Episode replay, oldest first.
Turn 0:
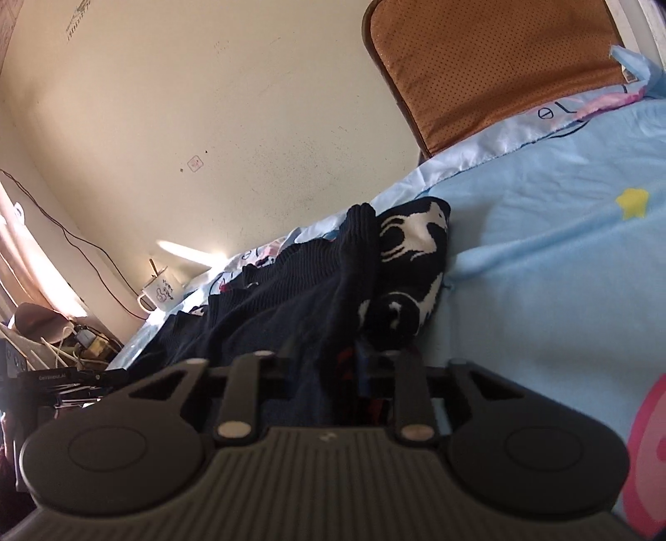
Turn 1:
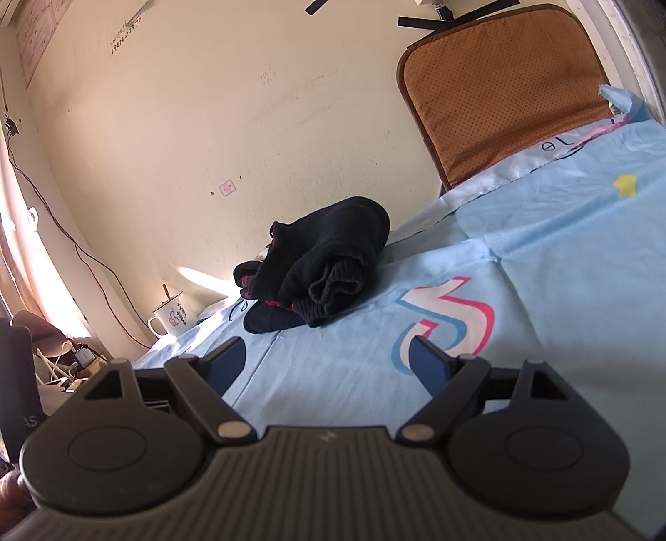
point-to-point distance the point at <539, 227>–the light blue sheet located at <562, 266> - 4.9 cm
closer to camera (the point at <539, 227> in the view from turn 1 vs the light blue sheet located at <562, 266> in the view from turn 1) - the light blue sheet located at <562, 266> in the view from turn 1
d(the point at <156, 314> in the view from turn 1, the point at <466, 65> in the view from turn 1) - 77.4 cm
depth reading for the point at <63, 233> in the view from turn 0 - 69.1 cm
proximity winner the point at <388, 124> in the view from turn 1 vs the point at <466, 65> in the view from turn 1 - the point at <466, 65> in the view from turn 1
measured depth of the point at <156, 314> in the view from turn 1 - 63.3 cm
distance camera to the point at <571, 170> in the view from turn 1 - 25.8 cm
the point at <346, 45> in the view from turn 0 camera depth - 34.0 cm
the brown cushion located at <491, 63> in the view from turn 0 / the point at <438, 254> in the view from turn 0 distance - 28.5 cm
